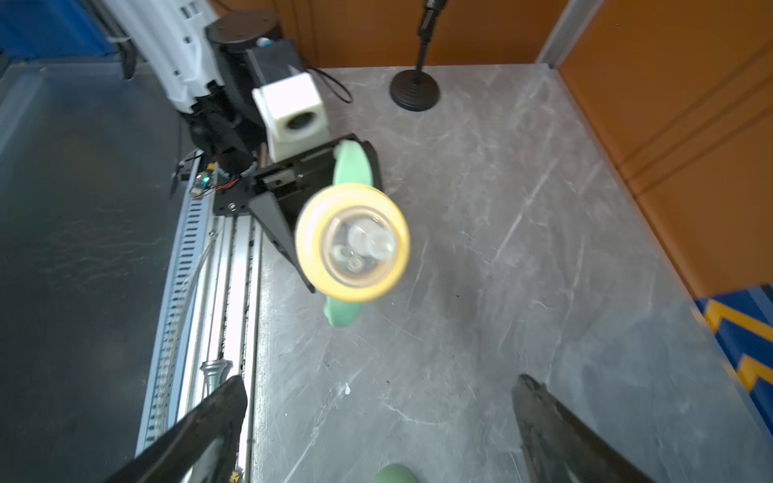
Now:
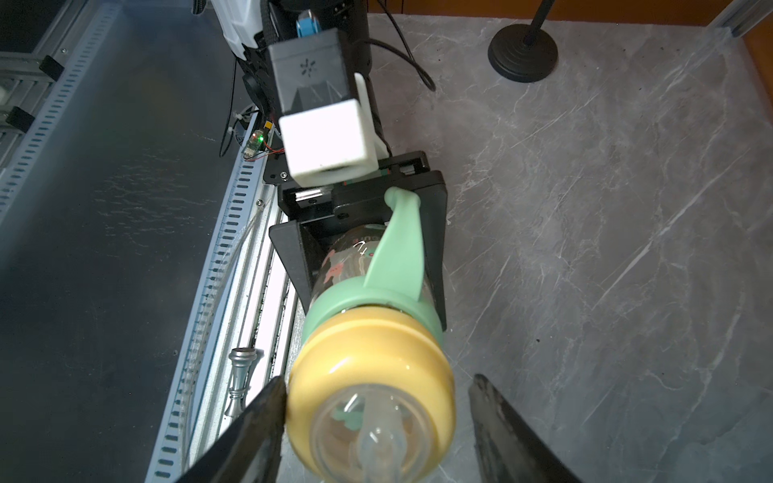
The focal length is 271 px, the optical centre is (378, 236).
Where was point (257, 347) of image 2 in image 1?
[226, 358]
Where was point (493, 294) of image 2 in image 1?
[420, 269]
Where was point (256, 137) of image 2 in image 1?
[201, 178]
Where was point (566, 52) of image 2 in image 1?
[445, 87]
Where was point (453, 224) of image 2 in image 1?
hidden
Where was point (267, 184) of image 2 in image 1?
[217, 216]
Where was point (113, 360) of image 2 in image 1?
[74, 407]
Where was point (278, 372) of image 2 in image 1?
[249, 374]
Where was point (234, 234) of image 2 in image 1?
[191, 264]
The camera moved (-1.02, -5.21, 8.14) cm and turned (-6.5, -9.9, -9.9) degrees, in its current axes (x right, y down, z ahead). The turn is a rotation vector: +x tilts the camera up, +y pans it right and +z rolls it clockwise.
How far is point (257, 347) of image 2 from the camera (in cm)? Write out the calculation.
Match in image 1: (226, 358)
Lens distortion: small, but non-square pixels can throw off triangulation
Depth by eye ≈ 34.5 cm
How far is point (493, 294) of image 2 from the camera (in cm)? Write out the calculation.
Match in image 1: (420, 269)
Lens distortion: small
Corrected for the turn = (420, 269) rotated by (6.5, 9.9, 9.9) degrees = (465, 250)
Parallax in y = 250 − 294 = -44 px
Pixels from centre = 250 − 236 = 14 px
Depth = (focal length × move down − pixels from centre × move ahead) / parallax = (271 × (-5.21) − 14 × 8.14) / (-44) = (-1411.91 − 113.96) / (-44) = -1525.87 / (-44) = 34.7 cm
